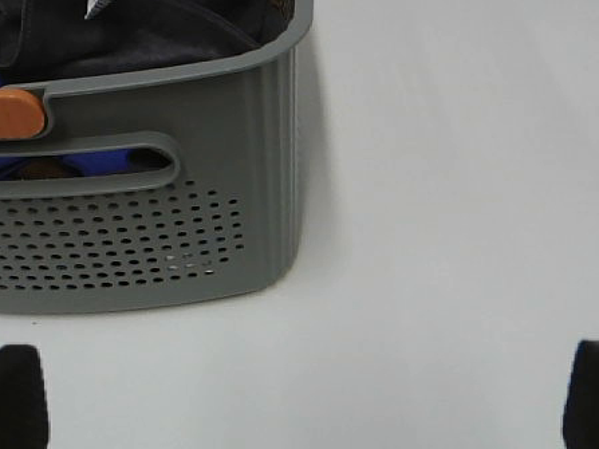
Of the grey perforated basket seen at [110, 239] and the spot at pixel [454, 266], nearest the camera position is the grey perforated basket seen at [110, 239].
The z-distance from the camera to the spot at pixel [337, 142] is 20.9 inches.
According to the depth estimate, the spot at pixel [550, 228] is 18.3 inches from the camera.
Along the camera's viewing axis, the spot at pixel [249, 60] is 11.4 inches out.
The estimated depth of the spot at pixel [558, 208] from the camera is 18.8 inches.
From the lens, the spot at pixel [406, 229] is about 18.4 inches away.
